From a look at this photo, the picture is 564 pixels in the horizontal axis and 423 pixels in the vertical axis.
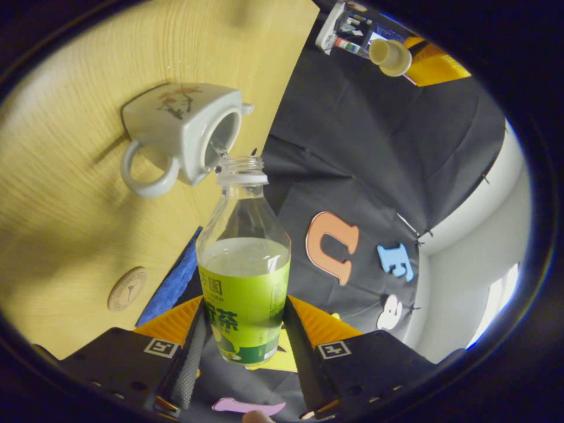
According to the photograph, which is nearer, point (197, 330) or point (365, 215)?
point (197, 330)

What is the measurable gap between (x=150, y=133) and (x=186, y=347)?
14.1cm

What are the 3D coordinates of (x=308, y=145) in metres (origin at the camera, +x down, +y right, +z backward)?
(-0.406, 0.158, -0.978)

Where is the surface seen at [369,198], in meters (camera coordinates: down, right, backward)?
(-0.089, 0.543, -1.067)

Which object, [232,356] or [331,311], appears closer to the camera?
[232,356]

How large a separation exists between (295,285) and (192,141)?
619 millimetres

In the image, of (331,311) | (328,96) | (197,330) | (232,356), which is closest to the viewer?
(197,330)

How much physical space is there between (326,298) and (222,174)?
0.701m

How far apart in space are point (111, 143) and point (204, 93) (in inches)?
3.49

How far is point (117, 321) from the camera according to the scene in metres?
0.198

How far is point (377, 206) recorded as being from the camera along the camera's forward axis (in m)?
1.082

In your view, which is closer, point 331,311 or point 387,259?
point 331,311

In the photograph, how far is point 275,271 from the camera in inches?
3.97

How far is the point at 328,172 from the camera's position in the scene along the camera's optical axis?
3.270 feet

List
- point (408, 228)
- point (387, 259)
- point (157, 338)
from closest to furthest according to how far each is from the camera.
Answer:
1. point (157, 338)
2. point (387, 259)
3. point (408, 228)

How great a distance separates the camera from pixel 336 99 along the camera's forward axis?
733mm

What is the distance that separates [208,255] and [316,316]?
0.263 feet

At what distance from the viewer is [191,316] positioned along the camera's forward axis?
90 mm

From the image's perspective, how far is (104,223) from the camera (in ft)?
0.414

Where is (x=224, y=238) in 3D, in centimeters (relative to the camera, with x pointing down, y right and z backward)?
(1.7, -3.1, -9.8)

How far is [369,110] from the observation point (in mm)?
787

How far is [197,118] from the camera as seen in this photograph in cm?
8.5

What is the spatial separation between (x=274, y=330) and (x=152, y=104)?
199 millimetres
